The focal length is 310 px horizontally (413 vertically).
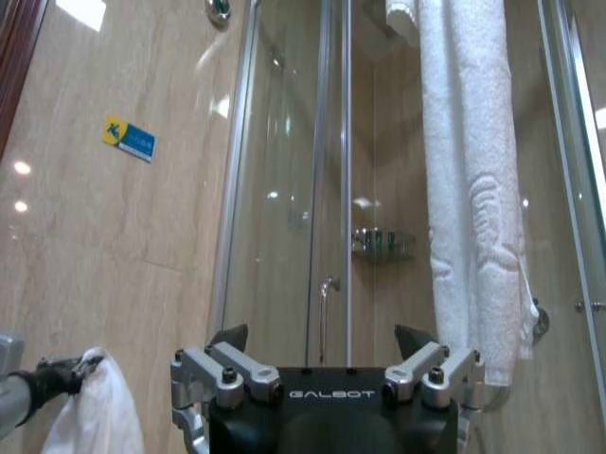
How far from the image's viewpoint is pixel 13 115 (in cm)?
63.8

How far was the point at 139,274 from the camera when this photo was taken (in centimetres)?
77.1

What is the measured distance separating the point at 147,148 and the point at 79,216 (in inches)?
8.30

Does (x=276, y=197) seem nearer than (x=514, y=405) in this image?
Yes

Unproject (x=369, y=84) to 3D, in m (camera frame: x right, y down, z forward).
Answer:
(0.332, -0.596, 1.704)

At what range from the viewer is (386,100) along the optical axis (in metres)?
1.66

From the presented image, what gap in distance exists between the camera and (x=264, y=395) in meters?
0.12

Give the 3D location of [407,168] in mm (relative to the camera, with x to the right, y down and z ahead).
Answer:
(473, -218, 1493)

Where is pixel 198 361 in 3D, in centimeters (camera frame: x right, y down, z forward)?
(-5.0, 4.5, 13.8)

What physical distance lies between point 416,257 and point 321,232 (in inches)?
31.84

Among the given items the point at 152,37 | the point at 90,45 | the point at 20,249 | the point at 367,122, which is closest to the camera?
the point at 20,249

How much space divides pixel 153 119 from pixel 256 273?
0.43 metres

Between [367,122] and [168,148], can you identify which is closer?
[168,148]

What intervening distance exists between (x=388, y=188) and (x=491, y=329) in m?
1.16

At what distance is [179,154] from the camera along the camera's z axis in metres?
0.89

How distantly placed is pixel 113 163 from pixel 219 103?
14.35 inches

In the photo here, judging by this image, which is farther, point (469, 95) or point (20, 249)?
point (20, 249)

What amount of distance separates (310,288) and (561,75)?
755mm

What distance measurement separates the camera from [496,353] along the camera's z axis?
393 mm

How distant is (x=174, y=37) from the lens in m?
0.93

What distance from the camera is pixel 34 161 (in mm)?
661

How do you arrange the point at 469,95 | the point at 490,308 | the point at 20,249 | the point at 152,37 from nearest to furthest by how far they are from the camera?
the point at 490,308, the point at 469,95, the point at 20,249, the point at 152,37

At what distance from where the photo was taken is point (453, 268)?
1.655ft
